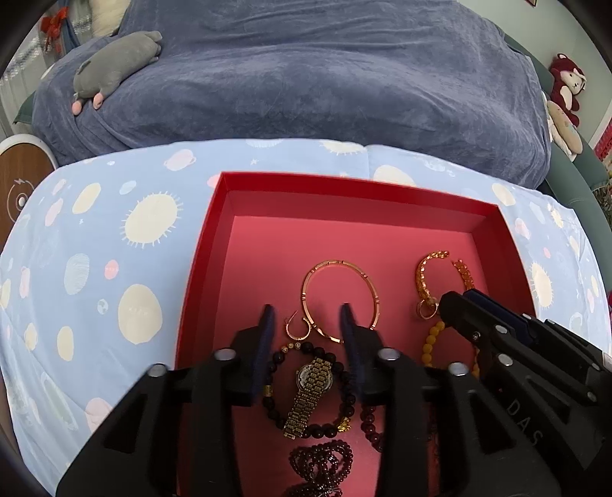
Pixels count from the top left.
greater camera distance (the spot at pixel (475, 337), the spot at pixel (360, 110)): the spot at pixel (360, 110)
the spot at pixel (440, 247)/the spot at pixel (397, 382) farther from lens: the spot at pixel (440, 247)
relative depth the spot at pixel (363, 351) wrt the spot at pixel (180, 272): -0.08 m
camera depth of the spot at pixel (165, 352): 0.13 m
